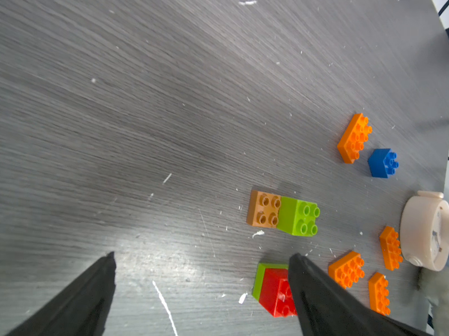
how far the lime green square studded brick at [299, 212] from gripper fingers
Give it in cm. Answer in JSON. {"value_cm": 12.9}
